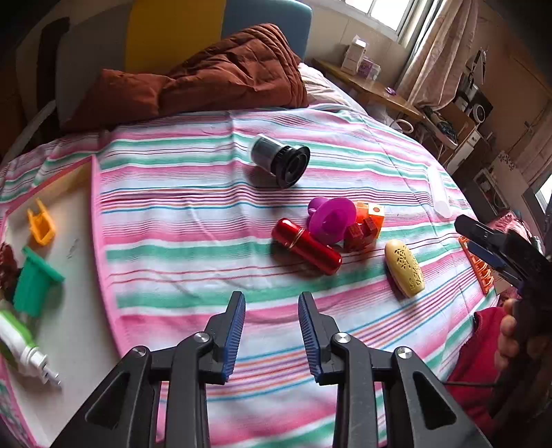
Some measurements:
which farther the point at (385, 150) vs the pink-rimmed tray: point at (385, 150)
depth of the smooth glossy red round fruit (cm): not in this picture
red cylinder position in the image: (305, 245)
